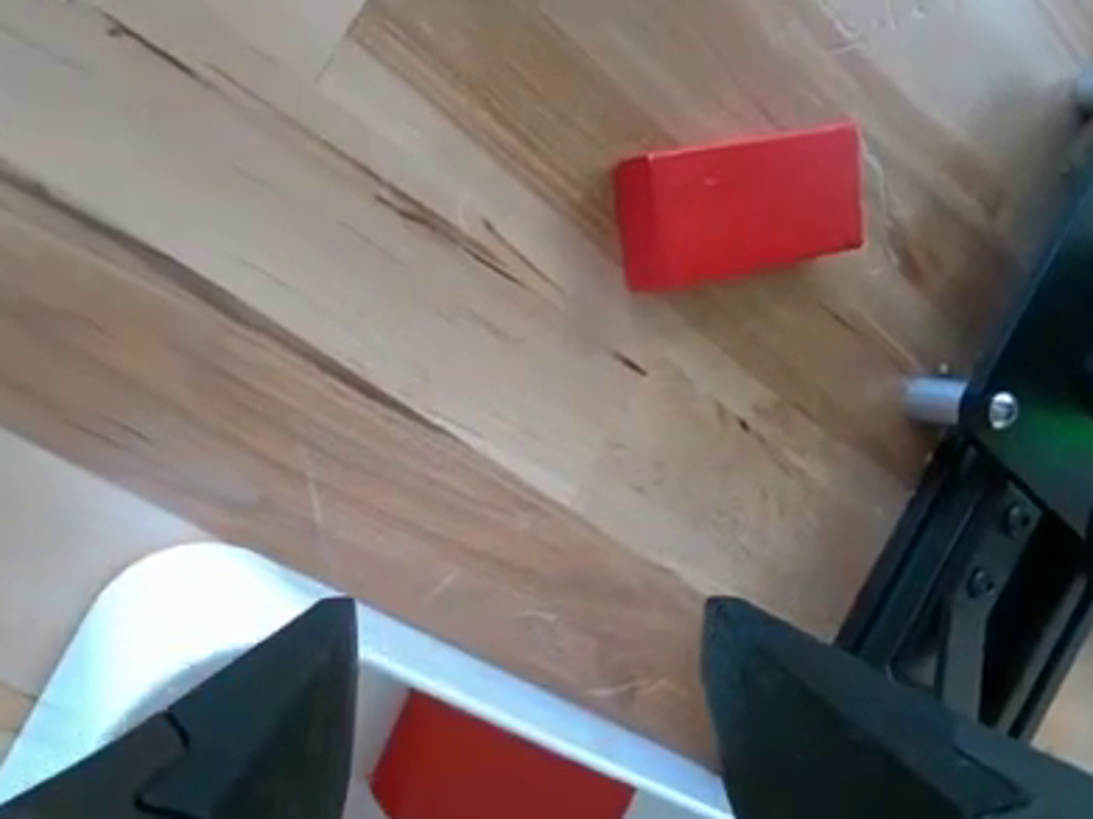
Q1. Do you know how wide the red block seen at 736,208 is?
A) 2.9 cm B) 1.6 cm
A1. A

